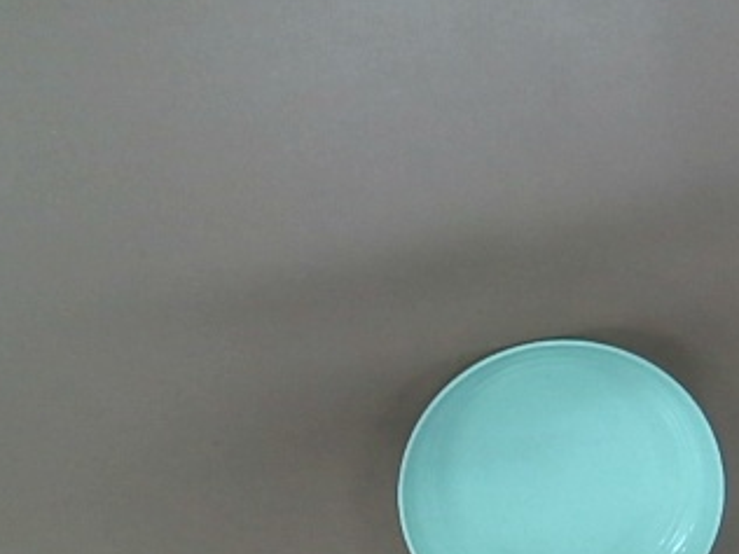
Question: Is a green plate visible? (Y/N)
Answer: Y

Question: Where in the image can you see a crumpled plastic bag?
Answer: This photo doesn't show any crumpled plastic bag.

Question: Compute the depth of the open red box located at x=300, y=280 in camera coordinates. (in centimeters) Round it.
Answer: No open red box in view, so I can't say.

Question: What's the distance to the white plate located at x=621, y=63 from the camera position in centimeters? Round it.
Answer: This image doesn't seem to have a white plate in it.

